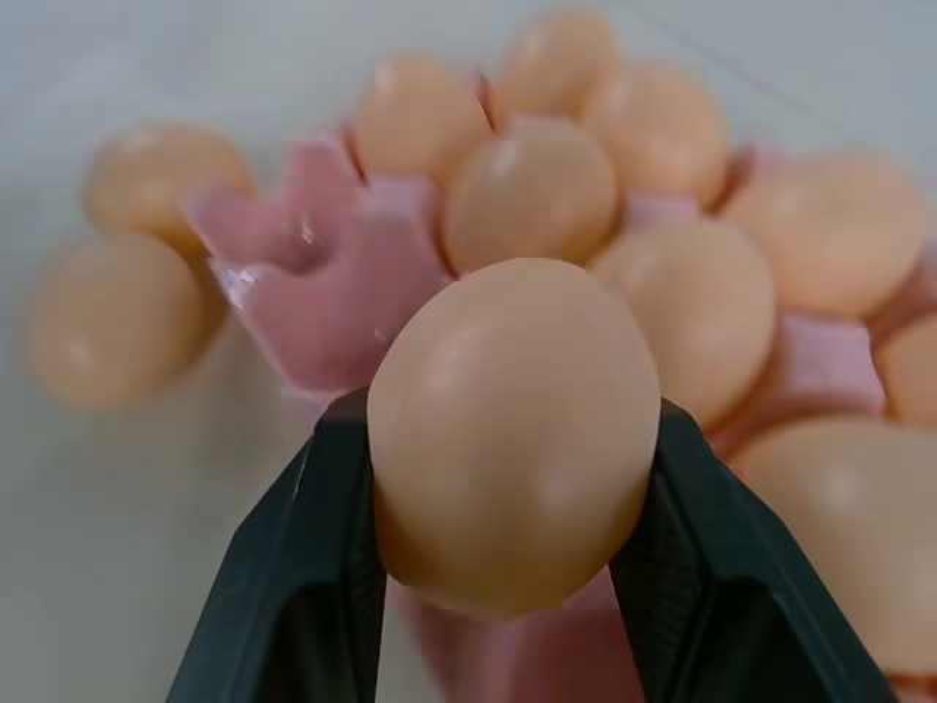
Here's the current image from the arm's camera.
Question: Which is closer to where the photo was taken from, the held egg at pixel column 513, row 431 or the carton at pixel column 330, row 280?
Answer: The held egg

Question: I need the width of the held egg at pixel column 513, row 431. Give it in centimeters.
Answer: 3.4 centimeters

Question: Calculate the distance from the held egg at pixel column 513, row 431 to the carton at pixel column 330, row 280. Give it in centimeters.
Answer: 7.9 centimeters

